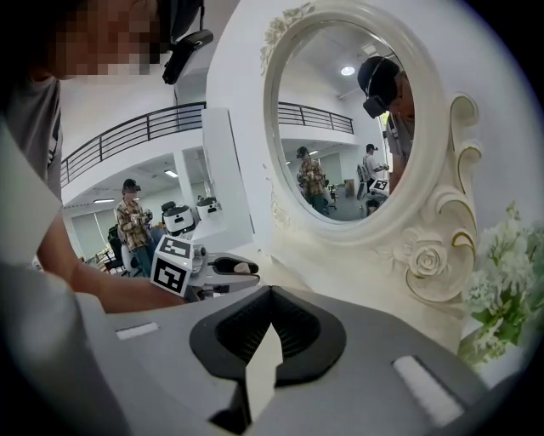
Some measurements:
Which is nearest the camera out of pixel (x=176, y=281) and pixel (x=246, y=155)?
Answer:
Should be pixel (x=176, y=281).
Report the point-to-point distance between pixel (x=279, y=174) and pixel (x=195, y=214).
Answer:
The distance is about 283.6 centimeters.
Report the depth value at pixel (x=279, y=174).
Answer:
It's 48.1 centimeters away.
